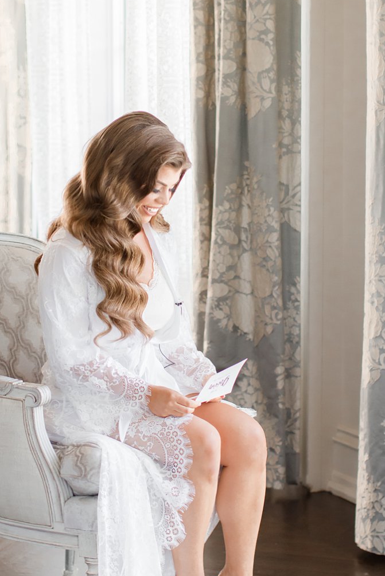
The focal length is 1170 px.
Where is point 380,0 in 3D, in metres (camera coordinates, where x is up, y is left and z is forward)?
(0.76, -0.50, 3.09)

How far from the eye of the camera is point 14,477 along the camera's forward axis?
2637 mm

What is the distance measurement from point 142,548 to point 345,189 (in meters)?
1.55

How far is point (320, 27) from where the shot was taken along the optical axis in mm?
3639

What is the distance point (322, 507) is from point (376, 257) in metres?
0.91

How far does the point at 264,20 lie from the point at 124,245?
129 cm

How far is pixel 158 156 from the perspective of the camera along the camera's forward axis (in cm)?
261

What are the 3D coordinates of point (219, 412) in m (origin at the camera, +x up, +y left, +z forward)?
(-0.29, -0.06, 2.78)

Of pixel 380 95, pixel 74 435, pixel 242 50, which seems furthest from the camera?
pixel 242 50

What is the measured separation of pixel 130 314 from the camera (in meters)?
2.63

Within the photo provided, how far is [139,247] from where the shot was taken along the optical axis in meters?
2.69

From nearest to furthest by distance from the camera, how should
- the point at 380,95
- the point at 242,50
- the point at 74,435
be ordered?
1. the point at 74,435
2. the point at 380,95
3. the point at 242,50

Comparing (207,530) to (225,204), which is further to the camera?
(225,204)

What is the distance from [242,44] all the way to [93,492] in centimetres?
169

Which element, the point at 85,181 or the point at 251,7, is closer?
the point at 85,181

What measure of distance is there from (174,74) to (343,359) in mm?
1179

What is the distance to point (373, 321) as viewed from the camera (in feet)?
10.5

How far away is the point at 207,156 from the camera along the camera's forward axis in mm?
3835

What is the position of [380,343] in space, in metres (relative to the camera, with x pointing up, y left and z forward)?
(-0.15, -0.50, 3.20)

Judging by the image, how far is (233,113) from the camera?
372 cm

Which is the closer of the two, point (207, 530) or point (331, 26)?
point (207, 530)

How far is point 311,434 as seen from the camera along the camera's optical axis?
3839mm

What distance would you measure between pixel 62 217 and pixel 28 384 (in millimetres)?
414
